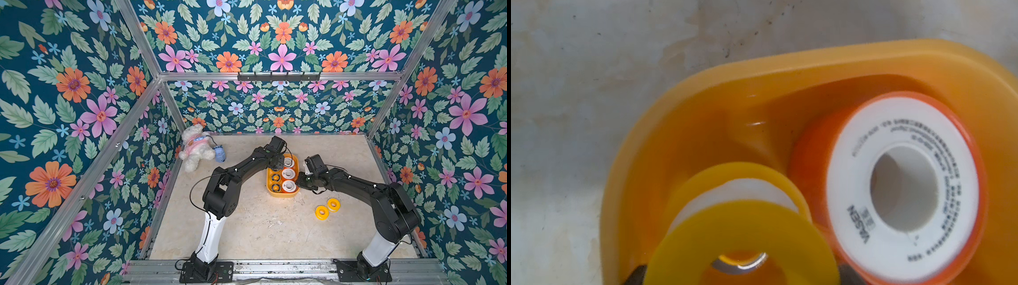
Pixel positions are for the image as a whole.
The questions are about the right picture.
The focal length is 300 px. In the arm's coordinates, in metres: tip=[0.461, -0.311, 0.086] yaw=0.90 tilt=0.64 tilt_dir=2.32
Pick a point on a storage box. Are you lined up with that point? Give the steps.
Storage box: at (913, 57)
Where the gripper would land if it went straight down: (736, 230)
Offset right in the picture: about 0.060 m
Offset up in the picture: about 0.069 m
Picture right, in the arm's axes = (cos(yaw), sin(yaw)) = (cos(0.90), sin(0.90)) = (0.622, 0.783)
Picture up, in the arm's axes = (-sin(yaw), cos(yaw)) = (-0.783, 0.622)
Move = offset right * picture right + offset up * picture up = 0.060 * (0.622, 0.783) + 0.069 * (-0.783, 0.622) = (-0.017, 0.090) m
Goal = tip + move = (0.461, -0.311) + (-0.017, 0.090) = (0.444, -0.221) m
Distance to move = sqrt((-0.017)^2 + 0.090^2) = 0.092 m
Lined up (within 0.02 m)? 0.092 >= 0.02, so no
